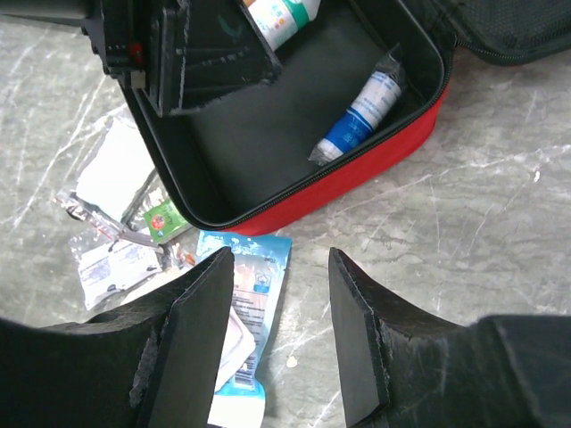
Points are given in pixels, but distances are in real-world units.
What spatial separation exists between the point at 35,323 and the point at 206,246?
9.12 inches

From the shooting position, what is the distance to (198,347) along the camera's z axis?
96mm

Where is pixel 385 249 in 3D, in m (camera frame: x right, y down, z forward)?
(0.082, 0.033, 0.310)

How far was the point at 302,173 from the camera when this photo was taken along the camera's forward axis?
1.092 feet

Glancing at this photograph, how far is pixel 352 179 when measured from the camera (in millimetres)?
288

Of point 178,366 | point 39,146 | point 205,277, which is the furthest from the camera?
point 39,146

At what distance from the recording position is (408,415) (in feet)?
0.184

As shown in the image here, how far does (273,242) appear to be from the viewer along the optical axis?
332 mm

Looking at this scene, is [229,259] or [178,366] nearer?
[178,366]

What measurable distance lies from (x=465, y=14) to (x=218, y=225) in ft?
0.715

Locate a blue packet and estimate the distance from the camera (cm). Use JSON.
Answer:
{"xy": [254, 285], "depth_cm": 32.4}

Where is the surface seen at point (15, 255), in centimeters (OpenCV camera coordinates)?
(-33.1, 5.2, 41.5)

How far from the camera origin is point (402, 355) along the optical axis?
0.163 ft

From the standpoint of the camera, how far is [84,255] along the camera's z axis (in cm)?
38.5

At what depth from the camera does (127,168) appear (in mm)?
378

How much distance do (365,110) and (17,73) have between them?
1.506 ft

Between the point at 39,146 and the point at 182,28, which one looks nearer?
the point at 182,28

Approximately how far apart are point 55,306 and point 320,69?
386 millimetres
